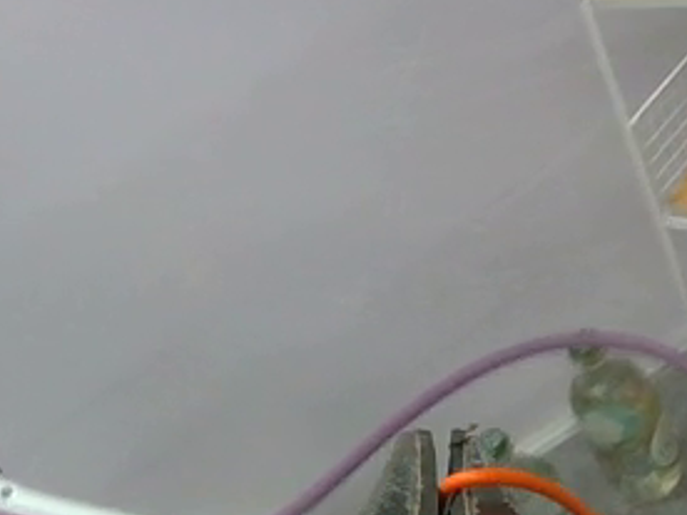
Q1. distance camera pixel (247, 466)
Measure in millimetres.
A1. 869

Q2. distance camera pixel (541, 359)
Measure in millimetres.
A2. 903

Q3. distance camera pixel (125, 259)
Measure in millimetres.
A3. 758

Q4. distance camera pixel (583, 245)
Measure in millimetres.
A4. 868

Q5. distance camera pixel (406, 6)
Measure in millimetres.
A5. 732

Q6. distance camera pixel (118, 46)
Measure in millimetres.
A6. 692

